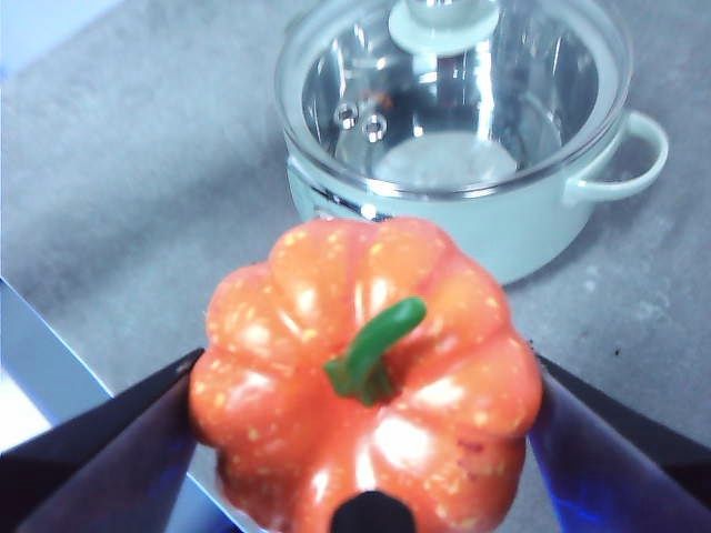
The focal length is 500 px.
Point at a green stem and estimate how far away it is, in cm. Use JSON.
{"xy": [357, 372], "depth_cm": 8.2}
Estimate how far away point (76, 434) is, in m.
0.070
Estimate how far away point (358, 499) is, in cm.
7.1
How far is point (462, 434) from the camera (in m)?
0.085
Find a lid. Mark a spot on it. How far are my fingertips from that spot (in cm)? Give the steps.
Where the fingertips would meet: at (363, 361), depth ≈ 13.4 cm
Lid: at (420, 99), depth ≈ 46.7 cm
Forward = object depth − fingertip depth = 46.7 − 13.4 = 33.3 cm
Right of the fingertips ≈ 5.2 cm
Down from the fingertips ≈ -18.0 cm
Straight-line distance = √(forward² + right² + down²) = √(33.3² + 5.2² + (-18.0)²) = 38.2 cm
